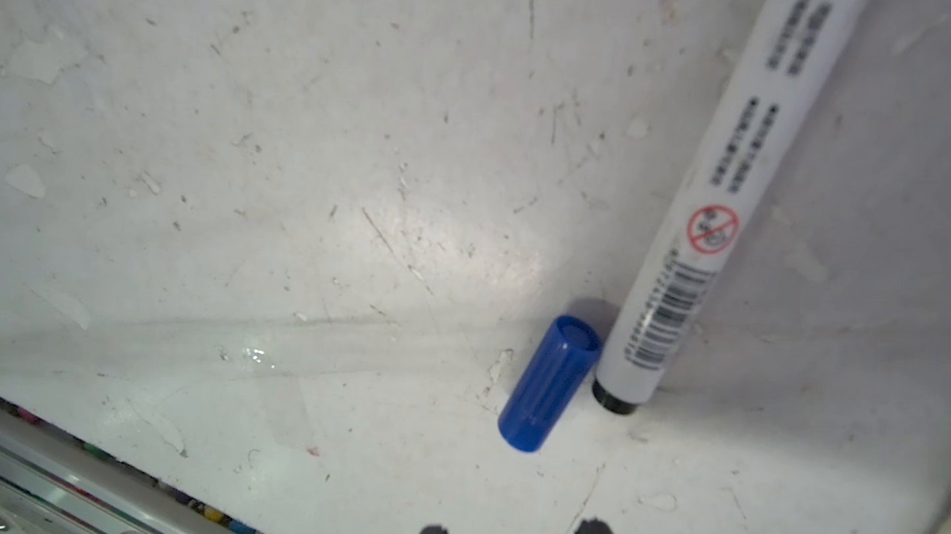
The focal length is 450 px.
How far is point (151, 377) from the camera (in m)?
0.172
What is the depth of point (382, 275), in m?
0.121
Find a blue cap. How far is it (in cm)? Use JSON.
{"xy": [568, 352], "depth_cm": 10.2}
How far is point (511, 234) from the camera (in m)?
0.106
